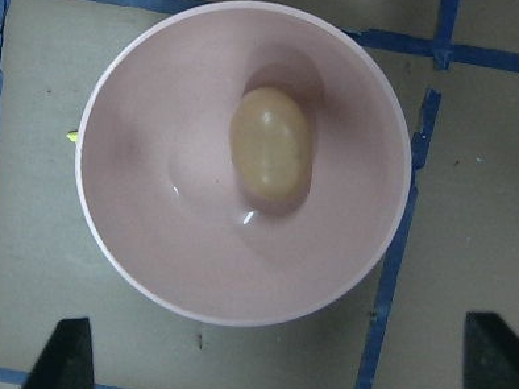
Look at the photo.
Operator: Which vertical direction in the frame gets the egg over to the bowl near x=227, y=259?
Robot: down
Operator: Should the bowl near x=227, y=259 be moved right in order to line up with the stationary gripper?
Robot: yes
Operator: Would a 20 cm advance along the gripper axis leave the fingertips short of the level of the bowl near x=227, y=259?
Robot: no
